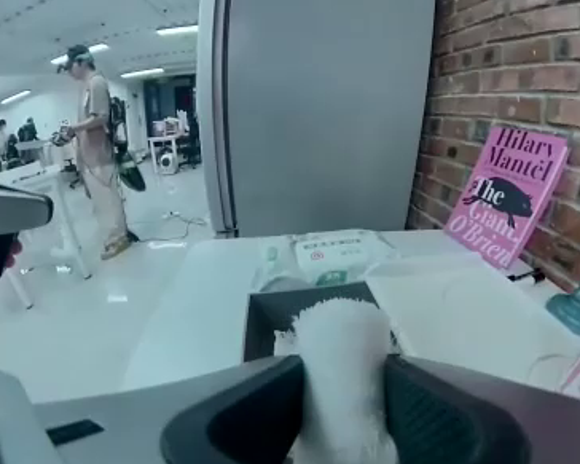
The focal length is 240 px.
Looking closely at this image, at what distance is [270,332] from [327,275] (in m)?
0.090

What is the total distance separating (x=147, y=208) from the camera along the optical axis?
108.20 inches

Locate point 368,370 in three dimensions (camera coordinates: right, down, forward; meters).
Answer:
(0.031, 0.059, 0.089)

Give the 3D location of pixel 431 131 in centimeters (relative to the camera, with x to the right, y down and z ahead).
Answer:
(40.2, -30.3, 59.9)

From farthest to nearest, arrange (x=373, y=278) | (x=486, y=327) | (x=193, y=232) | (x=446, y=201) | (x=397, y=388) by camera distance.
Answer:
(x=193, y=232) → (x=446, y=201) → (x=373, y=278) → (x=486, y=327) → (x=397, y=388)

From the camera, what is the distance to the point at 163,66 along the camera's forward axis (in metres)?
4.064

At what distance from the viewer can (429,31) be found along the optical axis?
0.435 meters

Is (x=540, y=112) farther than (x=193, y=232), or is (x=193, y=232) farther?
(x=193, y=232)

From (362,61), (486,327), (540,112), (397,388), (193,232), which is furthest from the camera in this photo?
(193,232)

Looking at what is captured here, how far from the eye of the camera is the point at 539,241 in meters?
0.286

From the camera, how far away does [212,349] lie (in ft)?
0.743

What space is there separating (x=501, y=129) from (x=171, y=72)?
5.504 meters

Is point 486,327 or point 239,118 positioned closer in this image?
point 486,327

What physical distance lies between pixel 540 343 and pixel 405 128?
22.72 inches

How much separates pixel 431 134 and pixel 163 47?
5445 millimetres

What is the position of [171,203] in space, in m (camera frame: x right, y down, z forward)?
(-1.443, -0.345, 2.875)

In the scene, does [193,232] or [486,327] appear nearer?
[486,327]

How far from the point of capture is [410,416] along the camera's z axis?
0.069m

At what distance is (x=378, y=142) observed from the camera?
1.830 feet

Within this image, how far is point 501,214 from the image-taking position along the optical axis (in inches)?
12.20

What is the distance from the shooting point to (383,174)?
23.43 inches

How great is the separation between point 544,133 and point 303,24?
1.728 ft

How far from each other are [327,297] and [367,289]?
1.48 inches
